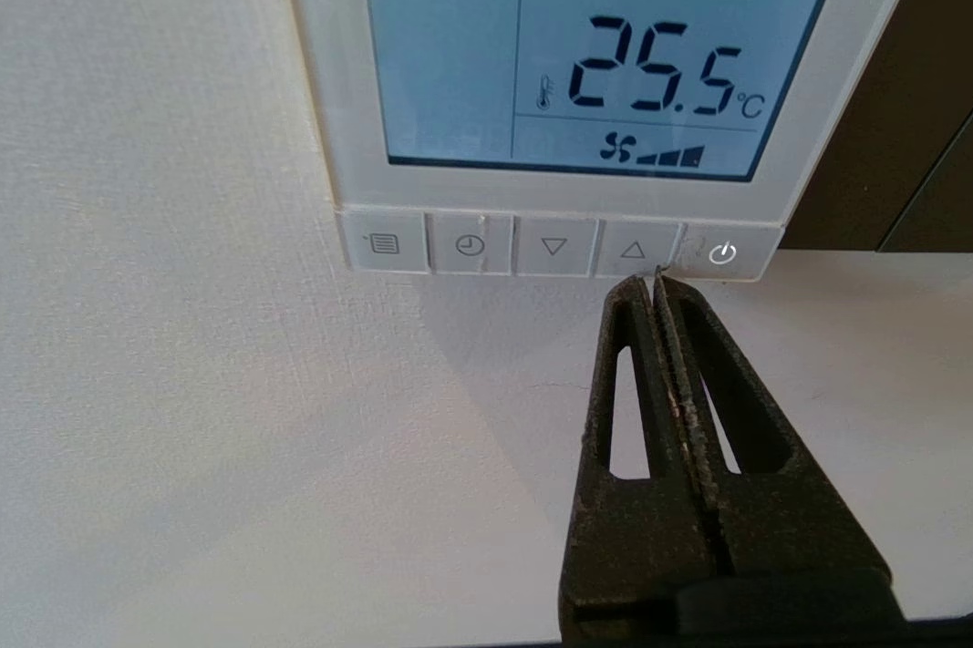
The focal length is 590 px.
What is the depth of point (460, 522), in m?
0.23
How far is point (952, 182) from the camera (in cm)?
11.6
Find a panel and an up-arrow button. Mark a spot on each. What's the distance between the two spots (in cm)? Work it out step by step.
Panel: at (564, 187), depth ≈ 9.6 cm
Up-arrow button: at (632, 251), depth ≈ 10.7 cm
Offset in the image plane ≈ 1.5 cm
Depth offset = 10.7 − 9.6 = 1.1 cm
Total distance = √(offset in the image plane² + depth offset²) = √(1.5² + 1.1²) = 1.9 cm
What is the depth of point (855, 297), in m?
0.15
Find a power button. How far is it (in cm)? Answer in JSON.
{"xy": [724, 253], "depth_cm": 10.9}
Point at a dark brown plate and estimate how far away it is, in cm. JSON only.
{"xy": [947, 120], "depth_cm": 10.4}
